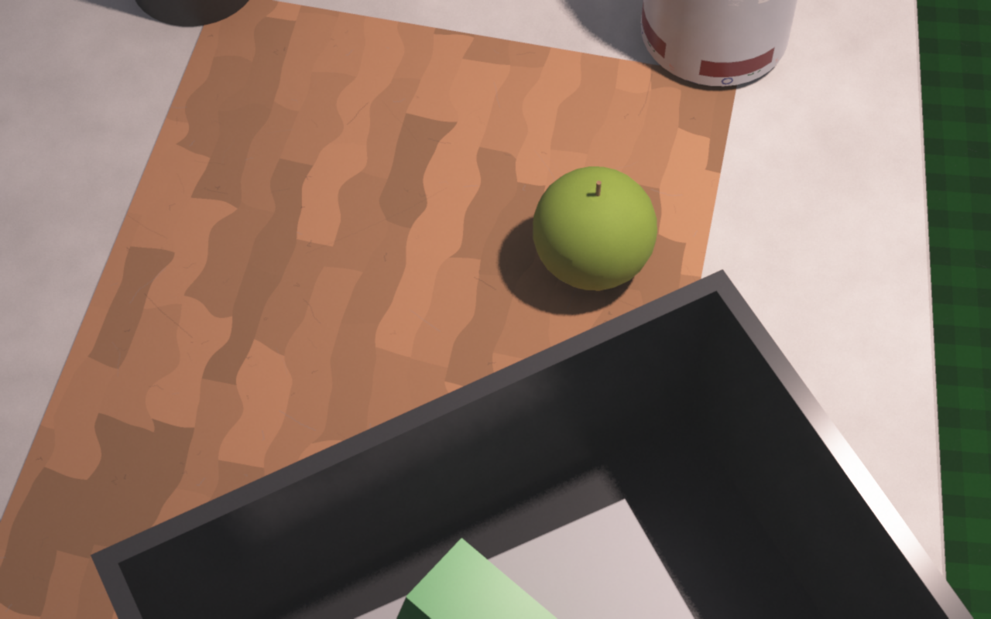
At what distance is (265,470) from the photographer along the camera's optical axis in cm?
85.6

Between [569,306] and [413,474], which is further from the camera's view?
[569,306]

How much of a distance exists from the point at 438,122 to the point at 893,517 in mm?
378

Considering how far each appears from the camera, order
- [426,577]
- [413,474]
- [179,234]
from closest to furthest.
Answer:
[426,577], [413,474], [179,234]

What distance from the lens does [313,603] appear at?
815 mm

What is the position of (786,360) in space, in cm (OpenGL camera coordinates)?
(12.6, -2.2, -75.2)

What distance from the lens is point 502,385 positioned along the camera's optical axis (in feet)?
2.441

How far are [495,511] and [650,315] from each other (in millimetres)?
141

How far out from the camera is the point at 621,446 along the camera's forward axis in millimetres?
855

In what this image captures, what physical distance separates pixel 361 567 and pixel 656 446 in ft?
0.520

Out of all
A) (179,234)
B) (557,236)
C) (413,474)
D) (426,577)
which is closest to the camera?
(426,577)

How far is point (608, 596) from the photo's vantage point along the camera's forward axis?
786 mm

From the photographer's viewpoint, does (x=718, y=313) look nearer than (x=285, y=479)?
No

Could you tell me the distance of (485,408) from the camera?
0.750m

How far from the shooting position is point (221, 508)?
0.712 meters

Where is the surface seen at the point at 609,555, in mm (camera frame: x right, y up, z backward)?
(52, -113, -797)

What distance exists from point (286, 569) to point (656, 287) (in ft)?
0.849

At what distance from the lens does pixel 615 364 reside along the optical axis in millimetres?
780

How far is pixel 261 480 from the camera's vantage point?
0.719 m

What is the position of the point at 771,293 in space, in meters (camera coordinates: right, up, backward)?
(0.145, 0.008, -0.914)

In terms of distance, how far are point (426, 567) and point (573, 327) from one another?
0.155 meters

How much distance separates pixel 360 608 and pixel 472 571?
4.46 inches

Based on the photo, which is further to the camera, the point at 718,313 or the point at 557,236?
the point at 557,236
